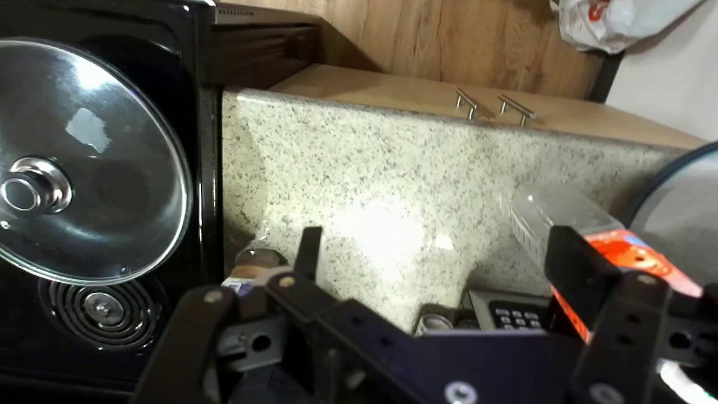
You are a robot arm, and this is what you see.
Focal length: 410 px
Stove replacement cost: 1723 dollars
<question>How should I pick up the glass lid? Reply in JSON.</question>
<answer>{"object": "glass lid", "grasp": "hold the central knob", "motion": "lift straight up slowly", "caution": "it may be hot and the glass can break"}</answer>
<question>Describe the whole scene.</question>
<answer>A gripper hangs over a speckled kitchen counter, with a black coil stove on the left that has a large glass lid on it. Along the near side of the counter are a bottle, a device with a keypad and a clear and orange package. Beyond the counter's edge are cabinet handles, a wood-look floor and a white plastic bag.</answer>
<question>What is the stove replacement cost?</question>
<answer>1723 dollars</answer>
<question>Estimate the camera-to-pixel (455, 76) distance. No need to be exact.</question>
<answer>The camera is 54 in from pixel (455, 76).</answer>
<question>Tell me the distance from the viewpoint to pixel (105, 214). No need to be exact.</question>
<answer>Depth: 19 in.</answer>
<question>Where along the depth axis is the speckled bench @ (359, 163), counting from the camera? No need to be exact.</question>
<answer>I'd estimate 22 in.</answer>
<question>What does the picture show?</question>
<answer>A top-down view of a kitchen counter beside a black stove, with a dark robotic gripper in the foreground.</answer>
